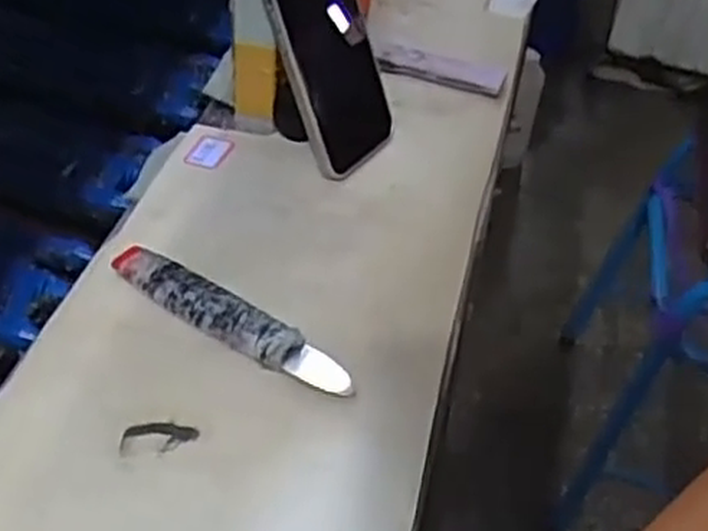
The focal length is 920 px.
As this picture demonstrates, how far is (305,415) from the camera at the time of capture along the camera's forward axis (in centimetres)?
47.5

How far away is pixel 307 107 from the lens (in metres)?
0.604

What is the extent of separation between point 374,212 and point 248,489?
233 millimetres

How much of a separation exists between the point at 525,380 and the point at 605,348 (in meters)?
0.160

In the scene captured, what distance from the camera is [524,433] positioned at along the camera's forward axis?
4.749ft

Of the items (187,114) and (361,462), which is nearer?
(361,462)

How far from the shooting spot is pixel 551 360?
59.91 inches

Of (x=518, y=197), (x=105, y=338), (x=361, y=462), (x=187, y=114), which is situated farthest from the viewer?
(x=518, y=197)

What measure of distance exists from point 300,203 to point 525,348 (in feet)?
3.302

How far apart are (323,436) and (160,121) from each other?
423 millimetres

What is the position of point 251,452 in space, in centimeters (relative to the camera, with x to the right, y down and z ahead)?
(-5.1, 9.3, 45.8)

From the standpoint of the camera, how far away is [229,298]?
518 millimetres

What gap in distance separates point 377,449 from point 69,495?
151mm

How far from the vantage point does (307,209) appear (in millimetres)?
606

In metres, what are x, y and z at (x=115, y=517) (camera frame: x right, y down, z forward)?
(-0.111, 0.117, 0.426)

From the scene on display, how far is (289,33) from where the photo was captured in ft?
1.906

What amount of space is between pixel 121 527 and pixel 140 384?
0.084m

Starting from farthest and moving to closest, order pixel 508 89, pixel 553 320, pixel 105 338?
pixel 553 320
pixel 508 89
pixel 105 338

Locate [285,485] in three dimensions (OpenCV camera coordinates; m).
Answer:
(-0.033, 0.106, 0.442)

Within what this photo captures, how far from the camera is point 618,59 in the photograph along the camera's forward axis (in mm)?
2172

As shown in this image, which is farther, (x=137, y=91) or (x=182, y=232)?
(x=137, y=91)

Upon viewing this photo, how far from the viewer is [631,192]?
1.883 m

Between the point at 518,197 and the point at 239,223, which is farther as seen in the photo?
the point at 518,197
